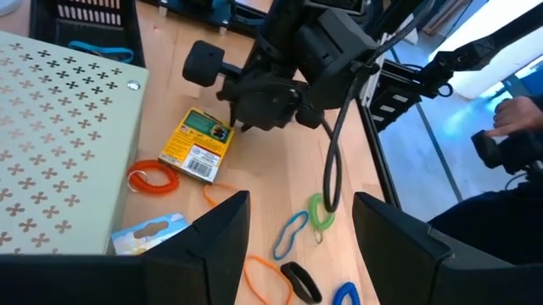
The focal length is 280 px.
Q1. Tapping the black basket at (97, 22) on its right edge sends it which way, toward the centre or away from the centre of the image?
A1. away from the centre

Q2. If the arm reached for the image centre instead of the black basket at (97, 22), which way would it need to shift to reach the black basket at (97, 22), right or left?
A2. left

